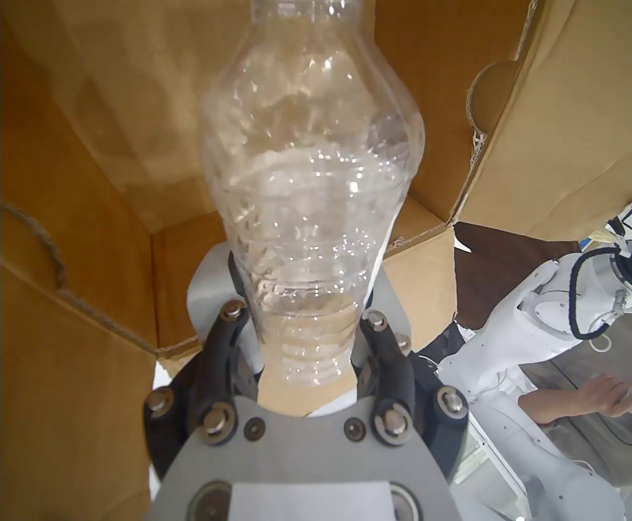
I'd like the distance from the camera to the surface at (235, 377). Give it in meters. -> Approximately 0.078m.
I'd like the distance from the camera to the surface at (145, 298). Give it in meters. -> Approximately 0.192m.
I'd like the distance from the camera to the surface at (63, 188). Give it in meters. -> Approximately 0.140m.
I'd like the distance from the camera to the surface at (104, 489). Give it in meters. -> Approximately 0.094m.
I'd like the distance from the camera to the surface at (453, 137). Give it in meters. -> Approximately 0.197m.
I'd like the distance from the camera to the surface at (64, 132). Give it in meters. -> Approximately 0.162m.
